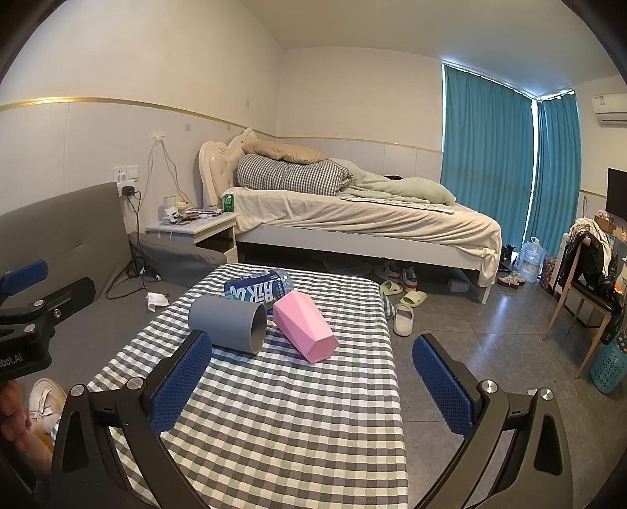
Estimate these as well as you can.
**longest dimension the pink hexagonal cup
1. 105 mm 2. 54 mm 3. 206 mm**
1. 105 mm

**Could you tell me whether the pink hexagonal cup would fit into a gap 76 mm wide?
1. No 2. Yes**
2. Yes

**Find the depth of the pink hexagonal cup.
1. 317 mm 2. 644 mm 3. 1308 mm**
1. 317 mm

